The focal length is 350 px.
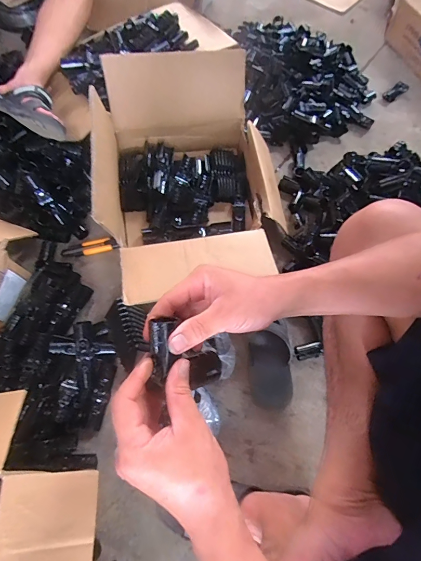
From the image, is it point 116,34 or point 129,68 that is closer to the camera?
point 129,68

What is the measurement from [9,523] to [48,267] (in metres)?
0.51

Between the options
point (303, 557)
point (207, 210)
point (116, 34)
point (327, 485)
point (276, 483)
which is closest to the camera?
point (303, 557)

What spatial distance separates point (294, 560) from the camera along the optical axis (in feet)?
1.26

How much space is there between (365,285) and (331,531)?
29.7 centimetres

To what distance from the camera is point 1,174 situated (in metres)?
0.84

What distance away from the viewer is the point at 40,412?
670 millimetres

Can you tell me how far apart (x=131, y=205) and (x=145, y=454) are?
0.65 meters

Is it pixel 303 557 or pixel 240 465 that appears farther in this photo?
pixel 240 465

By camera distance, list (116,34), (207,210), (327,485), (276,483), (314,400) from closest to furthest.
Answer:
(327,485)
(276,483)
(314,400)
(207,210)
(116,34)

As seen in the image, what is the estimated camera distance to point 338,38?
1.29m

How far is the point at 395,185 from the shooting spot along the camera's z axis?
2.368ft

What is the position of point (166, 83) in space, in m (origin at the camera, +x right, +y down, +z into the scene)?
(-0.096, -0.430, 0.758)

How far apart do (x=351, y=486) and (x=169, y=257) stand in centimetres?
48.1

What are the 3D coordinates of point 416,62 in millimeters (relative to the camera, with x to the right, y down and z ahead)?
(630, -668, 1077)

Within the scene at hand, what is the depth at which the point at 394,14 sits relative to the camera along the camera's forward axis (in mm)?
1136

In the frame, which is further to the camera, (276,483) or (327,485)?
(276,483)

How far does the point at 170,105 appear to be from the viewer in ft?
2.60

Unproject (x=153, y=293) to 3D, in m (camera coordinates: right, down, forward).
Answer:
(-0.107, 0.025, 0.639)

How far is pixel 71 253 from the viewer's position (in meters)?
0.85

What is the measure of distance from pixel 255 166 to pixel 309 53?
523 mm

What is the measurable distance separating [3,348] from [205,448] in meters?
0.57

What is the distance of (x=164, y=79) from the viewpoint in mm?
752
